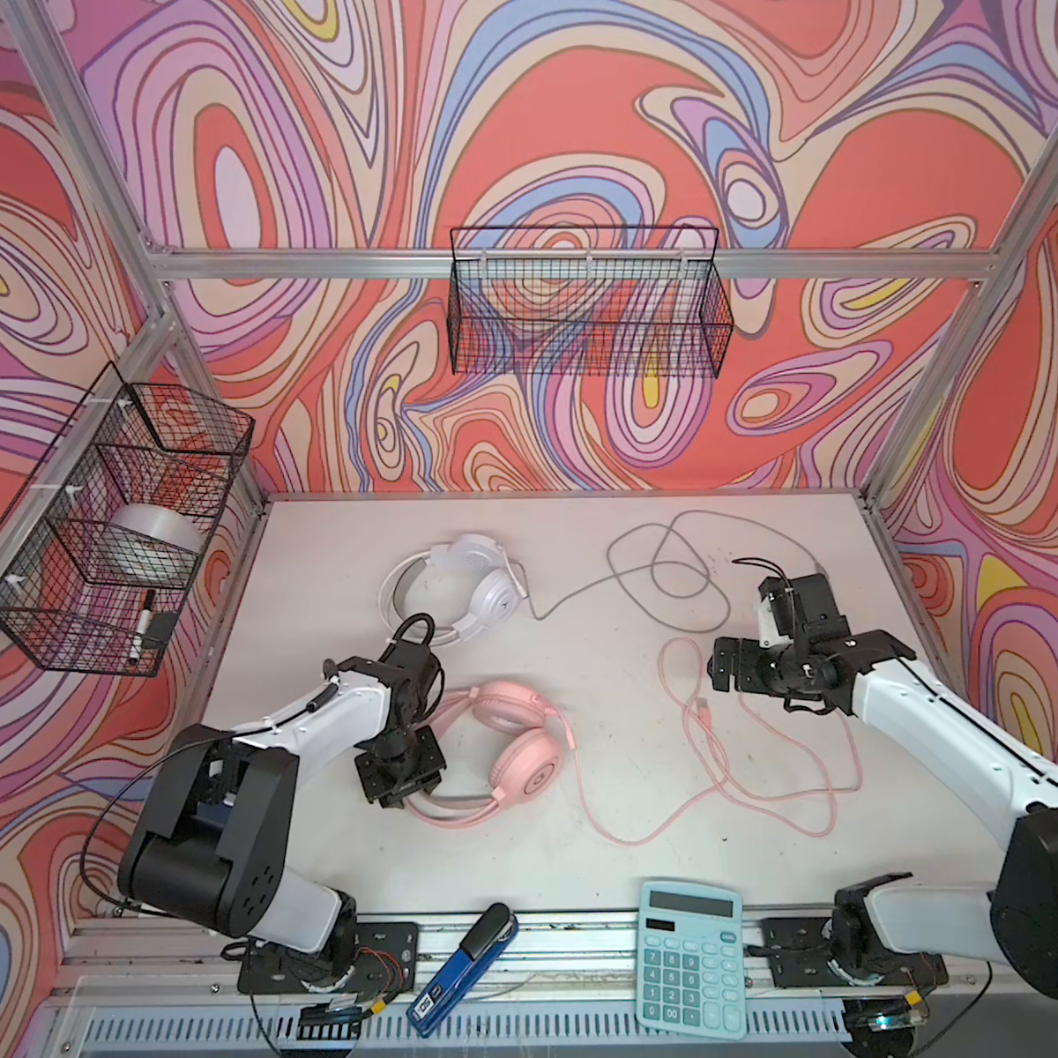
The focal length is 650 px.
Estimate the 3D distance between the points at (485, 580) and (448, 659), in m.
0.14
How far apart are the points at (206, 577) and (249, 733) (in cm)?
69.9
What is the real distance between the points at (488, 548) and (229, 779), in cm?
60.0
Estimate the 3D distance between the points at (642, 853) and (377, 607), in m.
0.53
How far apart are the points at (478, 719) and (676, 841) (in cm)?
30.6
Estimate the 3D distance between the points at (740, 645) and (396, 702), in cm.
41.7
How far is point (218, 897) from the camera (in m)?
0.43
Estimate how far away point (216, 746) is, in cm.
48.5
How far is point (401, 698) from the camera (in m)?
0.67
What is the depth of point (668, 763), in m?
0.90
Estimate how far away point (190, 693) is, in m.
1.02
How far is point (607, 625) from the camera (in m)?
1.05
